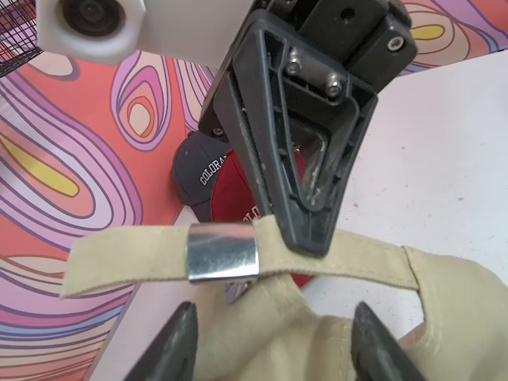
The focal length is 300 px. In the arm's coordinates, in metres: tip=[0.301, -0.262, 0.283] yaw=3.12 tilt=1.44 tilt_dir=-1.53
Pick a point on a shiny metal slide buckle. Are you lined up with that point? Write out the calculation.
Shiny metal slide buckle: at (222, 257)
Where the gripper would land, going straight down: (270, 318)
Error right in the image ≈ -0.005 m
Error up in the image ≈ 0.008 m
Image right, in the arm's axes = (cos(yaw), sin(yaw)) = (cos(3.12), sin(3.12)) = (-1.000, 0.022)
Image up, in the arm's axes = (-sin(yaw), cos(yaw)) = (-0.022, -1.000)
Move = error right · image right + error up · image up = -0.005 · (-1.000, 0.022) + 0.008 · (-0.022, -1.000) = (0.005, -0.008) m
Target = tip + move = (0.301, -0.262) + (0.005, -0.008) = (0.306, -0.270) m
Length of the move = √(0.005² + (-0.008)²) = 0.009 m
Lined up (within 0.02 m)? 0.009 < 0.02, so yes
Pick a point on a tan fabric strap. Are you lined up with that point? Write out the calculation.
Tan fabric strap: at (127, 257)
Where the gripper would land, going straight down: (270, 318)
Error right in the image ≈ -0.029 m
Error up in the image ≈ 0.006 m
Image right, in the arm's axes = (cos(yaw), sin(yaw)) = (cos(3.12), sin(3.12)) = (-1.000, 0.022)
Image up, in the arm's axes = (-sin(yaw), cos(yaw)) = (-0.022, -1.000)
Move = error right · image right + error up · image up = -0.029 · (-1.000, 0.022) + 0.006 · (-0.022, -1.000) = (0.029, -0.007) m
Target = tip + move = (0.301, -0.262) + (0.029, -0.007) = (0.330, -0.269) m
Length of the move = √(0.029² + (-0.007)²) = 0.030 m
Lined up (within 0.02 m)? 0.030 ≥ 0.02, so no
